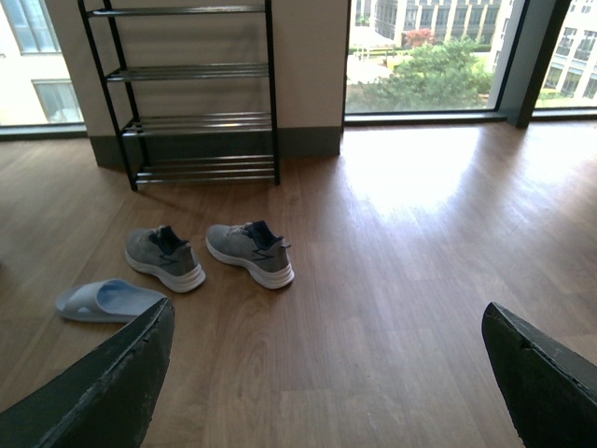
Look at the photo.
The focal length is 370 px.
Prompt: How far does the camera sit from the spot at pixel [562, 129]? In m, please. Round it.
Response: It's 1.80 m away.

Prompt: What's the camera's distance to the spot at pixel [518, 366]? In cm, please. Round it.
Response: Somewhere near 9 cm.

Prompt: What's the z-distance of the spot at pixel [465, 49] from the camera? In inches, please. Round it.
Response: Roughly 67 in from the viewpoint.

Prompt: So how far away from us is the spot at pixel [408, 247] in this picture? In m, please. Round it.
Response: Close to 0.99 m.

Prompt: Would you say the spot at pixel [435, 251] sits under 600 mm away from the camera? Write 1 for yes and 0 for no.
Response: 0

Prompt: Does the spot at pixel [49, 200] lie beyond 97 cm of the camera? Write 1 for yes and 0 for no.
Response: 1

